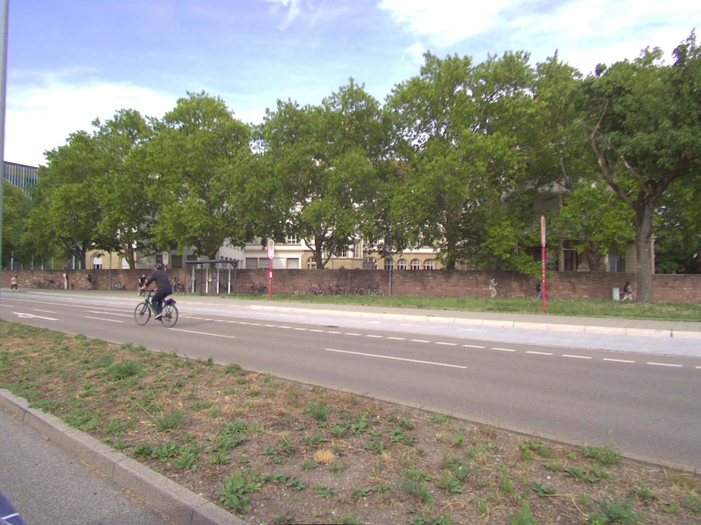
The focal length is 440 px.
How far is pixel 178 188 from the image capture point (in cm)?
3426

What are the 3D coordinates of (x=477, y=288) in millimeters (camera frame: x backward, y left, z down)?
(-35923, -10173, 2027)

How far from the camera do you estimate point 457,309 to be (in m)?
19.2

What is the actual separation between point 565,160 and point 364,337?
106ft

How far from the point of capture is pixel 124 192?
117 ft

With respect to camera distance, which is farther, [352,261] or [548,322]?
[352,261]

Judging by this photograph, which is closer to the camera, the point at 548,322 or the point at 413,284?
the point at 548,322

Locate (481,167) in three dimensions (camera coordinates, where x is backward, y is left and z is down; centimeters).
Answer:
(-2867, -834, -591)

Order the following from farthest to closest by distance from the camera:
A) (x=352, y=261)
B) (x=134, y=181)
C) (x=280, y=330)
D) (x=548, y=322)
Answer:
(x=352, y=261), (x=134, y=181), (x=548, y=322), (x=280, y=330)

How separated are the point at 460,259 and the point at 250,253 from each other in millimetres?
41196

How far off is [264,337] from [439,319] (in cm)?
695

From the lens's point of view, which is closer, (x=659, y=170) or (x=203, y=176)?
(x=659, y=170)

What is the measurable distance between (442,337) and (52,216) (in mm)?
41196

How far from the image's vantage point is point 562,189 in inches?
1802

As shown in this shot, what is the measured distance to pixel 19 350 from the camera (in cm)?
775

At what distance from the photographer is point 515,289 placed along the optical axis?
35.7m

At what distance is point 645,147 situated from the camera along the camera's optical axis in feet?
54.7

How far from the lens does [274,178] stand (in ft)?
117

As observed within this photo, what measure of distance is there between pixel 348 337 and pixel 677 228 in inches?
1253

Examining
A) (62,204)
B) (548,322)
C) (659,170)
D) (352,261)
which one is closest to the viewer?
(548,322)

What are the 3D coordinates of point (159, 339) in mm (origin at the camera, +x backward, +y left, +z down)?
(-10563, 4742, 1853)

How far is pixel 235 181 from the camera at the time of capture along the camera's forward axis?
32168 mm

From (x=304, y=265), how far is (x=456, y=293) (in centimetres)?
3778
